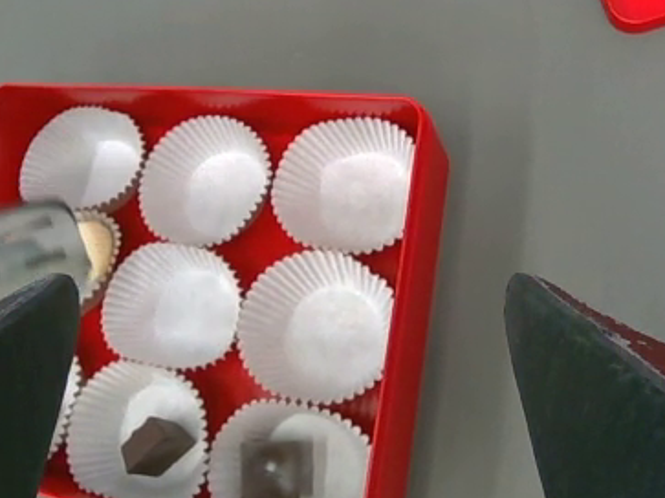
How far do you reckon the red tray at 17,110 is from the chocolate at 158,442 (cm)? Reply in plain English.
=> The actual distance between the red tray at 17,110 and the chocolate at 158,442 is close to 20.2 cm.
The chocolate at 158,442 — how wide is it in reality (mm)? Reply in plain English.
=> The breadth of the chocolate at 158,442 is about 32 mm.
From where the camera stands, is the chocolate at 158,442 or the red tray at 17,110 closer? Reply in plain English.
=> Between the chocolate at 158,442 and the red tray at 17,110, the one that comes first in depth is the chocolate.
